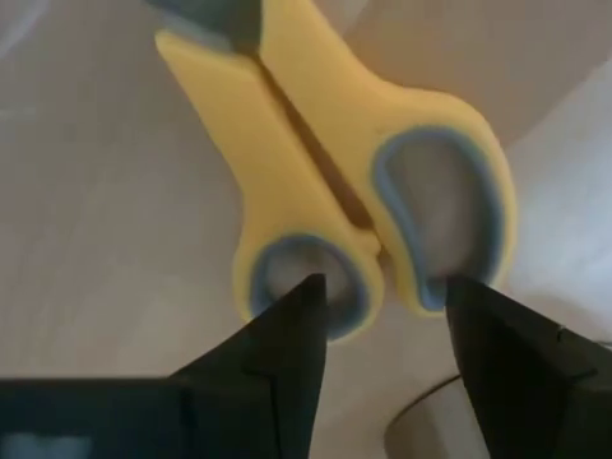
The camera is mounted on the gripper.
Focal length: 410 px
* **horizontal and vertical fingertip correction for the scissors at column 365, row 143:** 0.6 centimetres to the left and 4.3 centimetres up
